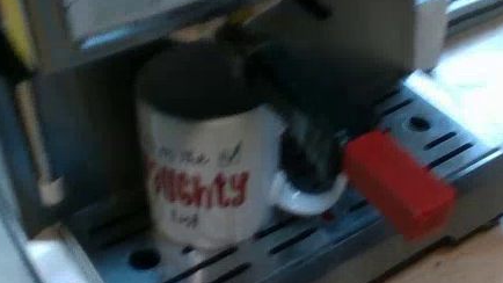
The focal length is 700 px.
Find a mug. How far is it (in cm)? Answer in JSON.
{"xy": [211, 136], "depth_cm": 36.3}
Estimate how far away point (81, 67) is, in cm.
38.0
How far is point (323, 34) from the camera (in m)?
0.48
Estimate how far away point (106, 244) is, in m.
0.42
